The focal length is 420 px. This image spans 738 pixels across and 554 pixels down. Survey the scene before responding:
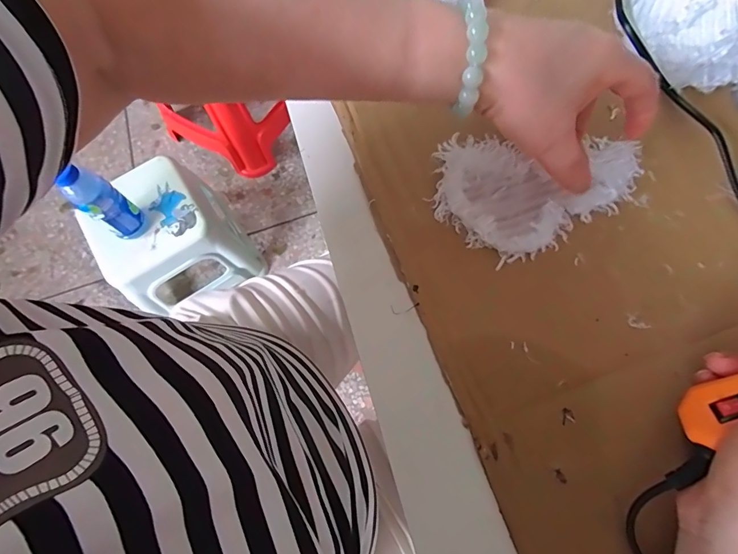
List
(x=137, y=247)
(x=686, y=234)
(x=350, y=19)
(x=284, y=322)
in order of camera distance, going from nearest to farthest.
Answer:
(x=350, y=19)
(x=686, y=234)
(x=284, y=322)
(x=137, y=247)

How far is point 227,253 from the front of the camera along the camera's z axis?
965mm

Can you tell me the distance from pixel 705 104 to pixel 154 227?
91.2 centimetres

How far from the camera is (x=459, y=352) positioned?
263mm

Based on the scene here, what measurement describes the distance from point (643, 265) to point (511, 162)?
0.351 ft

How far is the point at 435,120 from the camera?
303mm

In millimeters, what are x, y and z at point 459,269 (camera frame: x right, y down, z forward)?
(59, -5, 276)

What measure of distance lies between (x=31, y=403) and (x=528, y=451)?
0.234 meters

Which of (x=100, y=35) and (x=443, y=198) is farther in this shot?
(x=443, y=198)

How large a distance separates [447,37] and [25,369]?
216mm

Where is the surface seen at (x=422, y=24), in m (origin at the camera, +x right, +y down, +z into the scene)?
(0.025, -0.119, 0.199)

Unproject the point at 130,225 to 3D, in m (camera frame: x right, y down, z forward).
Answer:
(-0.481, -0.104, 0.850)

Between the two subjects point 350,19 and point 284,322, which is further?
point 284,322

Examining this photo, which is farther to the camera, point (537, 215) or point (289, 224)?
point (289, 224)

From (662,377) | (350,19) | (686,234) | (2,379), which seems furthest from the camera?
(686,234)

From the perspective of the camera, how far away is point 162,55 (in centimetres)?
18.0

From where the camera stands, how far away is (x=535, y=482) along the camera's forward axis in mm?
238

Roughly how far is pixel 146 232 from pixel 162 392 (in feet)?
2.728

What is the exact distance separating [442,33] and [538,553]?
273 mm

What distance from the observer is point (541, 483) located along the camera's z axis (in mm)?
237

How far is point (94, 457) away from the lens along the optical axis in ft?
0.465

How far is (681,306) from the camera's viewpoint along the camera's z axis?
25.9 centimetres

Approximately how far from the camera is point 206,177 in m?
1.269
